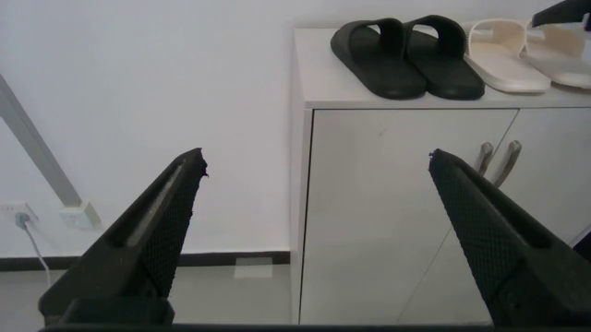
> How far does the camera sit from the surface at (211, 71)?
467 mm, roughly.
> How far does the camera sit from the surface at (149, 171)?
579 mm, roughly.
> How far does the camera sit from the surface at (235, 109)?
507 mm, roughly.
